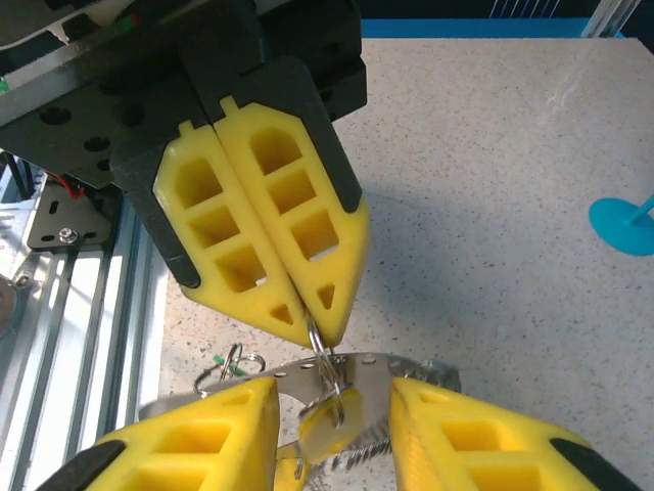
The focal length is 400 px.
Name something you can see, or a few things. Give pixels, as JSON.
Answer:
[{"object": "keyring", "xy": [329, 427]}]

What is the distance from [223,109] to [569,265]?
390mm

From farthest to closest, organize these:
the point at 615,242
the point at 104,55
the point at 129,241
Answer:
1. the point at 615,242
2. the point at 129,241
3. the point at 104,55

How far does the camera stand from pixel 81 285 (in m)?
0.335

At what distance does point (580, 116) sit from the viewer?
1.698ft

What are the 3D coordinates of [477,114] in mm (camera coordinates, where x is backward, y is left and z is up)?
(-503, -188, 171)

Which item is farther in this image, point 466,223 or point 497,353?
point 466,223

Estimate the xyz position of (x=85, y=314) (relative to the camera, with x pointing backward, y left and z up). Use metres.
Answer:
(-0.322, 0.197, -0.053)

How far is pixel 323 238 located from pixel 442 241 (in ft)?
0.990

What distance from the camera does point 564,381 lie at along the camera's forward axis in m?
0.321

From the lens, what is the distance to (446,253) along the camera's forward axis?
1.250 ft

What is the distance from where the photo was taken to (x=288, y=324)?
102 mm

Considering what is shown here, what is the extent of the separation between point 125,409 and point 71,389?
0.145 feet

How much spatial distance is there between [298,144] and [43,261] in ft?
1.130

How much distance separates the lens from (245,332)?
1.057ft

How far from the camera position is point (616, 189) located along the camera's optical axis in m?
0.447

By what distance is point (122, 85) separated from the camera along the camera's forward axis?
0.320 feet

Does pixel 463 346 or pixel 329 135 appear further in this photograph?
pixel 463 346
